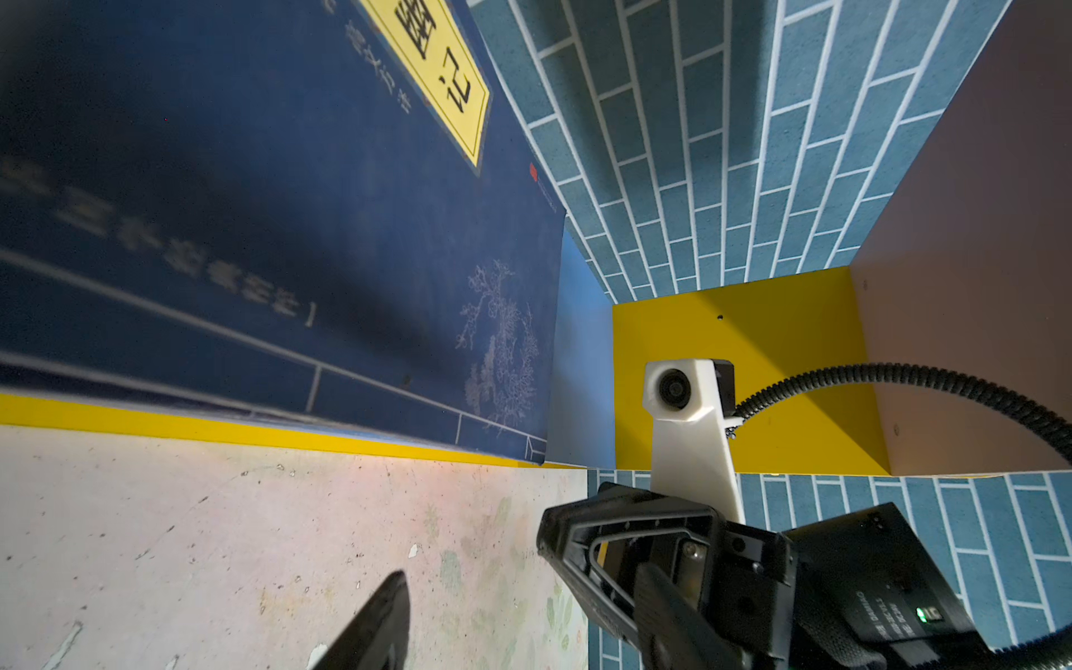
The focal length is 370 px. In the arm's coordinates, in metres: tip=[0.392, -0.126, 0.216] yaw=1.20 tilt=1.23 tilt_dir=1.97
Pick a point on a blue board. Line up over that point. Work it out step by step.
Blue board: pixel (266, 252)
Spot straight below the gripper: (130, 533)
Gap right in the image ≈ -0.056 m, after correcting for the viewing angle (in raw pixels, the point is right of the landing spot)
Gap up in the image ≈ 0.064 m
Image right, in the arm's axes = (cos(yaw), sin(yaw)) = (cos(1.20), sin(1.20)) = (0.362, 0.932)
Image up, in the arm's axes = (-sin(yaw), cos(yaw)) = (-0.932, 0.362)
Move = gap right * image right + gap up * image up = -0.056 * (0.362, 0.932) + 0.064 * (-0.932, 0.362) = (-0.080, -0.029) m
Target = tip + move = (0.392, -0.126) + (-0.080, -0.029) = (0.312, -0.155) m
Distance to move = sqrt((-0.080)^2 + (-0.029)^2) = 0.085 m
Lined up already (within 0.02 m)? 0.085 >= 0.02, so no
